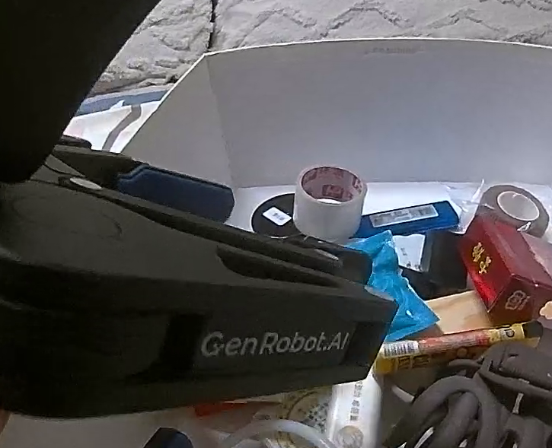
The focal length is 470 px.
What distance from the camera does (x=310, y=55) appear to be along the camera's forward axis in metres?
0.306

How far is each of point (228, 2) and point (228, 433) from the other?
651 mm

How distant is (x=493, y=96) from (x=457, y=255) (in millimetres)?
132

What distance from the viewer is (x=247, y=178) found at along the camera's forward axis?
376mm

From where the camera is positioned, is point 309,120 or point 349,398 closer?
point 349,398

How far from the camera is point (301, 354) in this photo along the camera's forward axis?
0.272 ft

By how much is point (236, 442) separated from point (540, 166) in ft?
0.947

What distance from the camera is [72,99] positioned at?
5.5cm

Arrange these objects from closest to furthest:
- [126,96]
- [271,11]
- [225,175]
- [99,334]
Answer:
[99,334], [225,175], [126,96], [271,11]

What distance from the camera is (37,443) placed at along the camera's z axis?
0.461 ft

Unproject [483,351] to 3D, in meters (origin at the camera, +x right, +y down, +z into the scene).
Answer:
(0.088, 0.054, 0.182)

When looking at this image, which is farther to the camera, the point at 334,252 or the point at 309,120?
the point at 309,120

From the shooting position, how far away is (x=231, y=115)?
344mm

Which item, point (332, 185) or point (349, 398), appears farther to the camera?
point (332, 185)

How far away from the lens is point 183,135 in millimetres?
287

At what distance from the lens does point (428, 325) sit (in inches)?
8.10

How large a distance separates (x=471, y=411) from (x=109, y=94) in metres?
0.662

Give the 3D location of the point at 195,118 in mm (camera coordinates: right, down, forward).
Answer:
(-55, -70, 303)

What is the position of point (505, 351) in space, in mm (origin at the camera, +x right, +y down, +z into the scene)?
(94, 52, 173)

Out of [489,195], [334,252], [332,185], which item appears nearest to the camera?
[334,252]

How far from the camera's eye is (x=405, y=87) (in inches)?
12.04

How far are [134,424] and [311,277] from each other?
0.161m

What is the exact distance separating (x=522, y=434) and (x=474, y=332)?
0.054 m
